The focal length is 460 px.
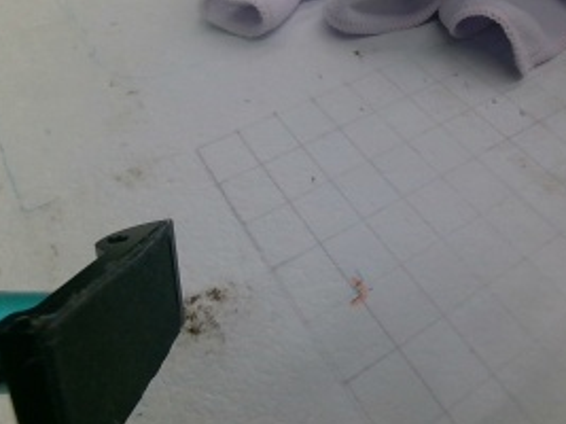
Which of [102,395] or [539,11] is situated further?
[539,11]

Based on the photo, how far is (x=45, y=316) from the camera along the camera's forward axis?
0.065 metres

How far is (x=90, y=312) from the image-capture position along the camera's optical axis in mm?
71

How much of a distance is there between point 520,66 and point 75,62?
0.744 feet

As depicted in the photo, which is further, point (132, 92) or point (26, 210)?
point (132, 92)

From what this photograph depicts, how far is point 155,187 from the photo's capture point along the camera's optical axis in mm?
196

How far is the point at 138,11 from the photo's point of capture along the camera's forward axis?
0.915ft

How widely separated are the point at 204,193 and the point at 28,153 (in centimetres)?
8.4

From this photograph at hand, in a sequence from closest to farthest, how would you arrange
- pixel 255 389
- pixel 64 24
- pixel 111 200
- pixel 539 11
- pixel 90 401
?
1. pixel 90 401
2. pixel 255 389
3. pixel 111 200
4. pixel 539 11
5. pixel 64 24

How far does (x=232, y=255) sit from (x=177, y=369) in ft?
0.142

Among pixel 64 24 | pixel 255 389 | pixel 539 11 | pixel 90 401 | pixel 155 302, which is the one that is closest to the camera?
pixel 90 401

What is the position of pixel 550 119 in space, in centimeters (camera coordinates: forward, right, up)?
(19.8, 12.4, 4.3)

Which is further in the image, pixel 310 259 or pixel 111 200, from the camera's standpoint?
pixel 111 200

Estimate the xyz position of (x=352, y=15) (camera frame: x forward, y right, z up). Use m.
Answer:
(0.244, 0.038, 0.105)

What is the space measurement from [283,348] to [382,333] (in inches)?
1.29

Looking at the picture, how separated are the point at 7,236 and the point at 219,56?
128 millimetres

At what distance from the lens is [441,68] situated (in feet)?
0.742

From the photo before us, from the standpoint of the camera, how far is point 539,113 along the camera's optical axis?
0.661 ft

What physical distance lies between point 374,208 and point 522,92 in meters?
0.104

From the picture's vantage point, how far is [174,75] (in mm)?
240

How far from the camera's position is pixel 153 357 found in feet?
0.288

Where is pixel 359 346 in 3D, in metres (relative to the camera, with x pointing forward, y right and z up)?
(0.147, 0.025, -0.044)

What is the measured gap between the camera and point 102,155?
0.690ft
